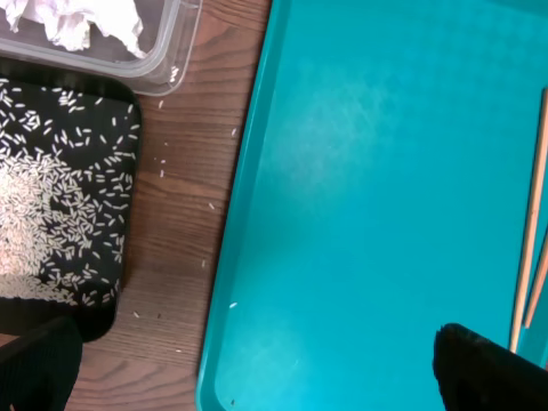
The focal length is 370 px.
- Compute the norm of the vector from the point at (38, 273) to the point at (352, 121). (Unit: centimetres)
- approx 27.6 centimetres
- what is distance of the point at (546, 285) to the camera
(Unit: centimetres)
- The depth is 33.5 centimetres.
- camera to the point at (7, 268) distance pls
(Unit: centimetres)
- I'd say 28.0 centimetres.
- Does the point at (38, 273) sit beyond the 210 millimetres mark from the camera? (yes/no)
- Yes.
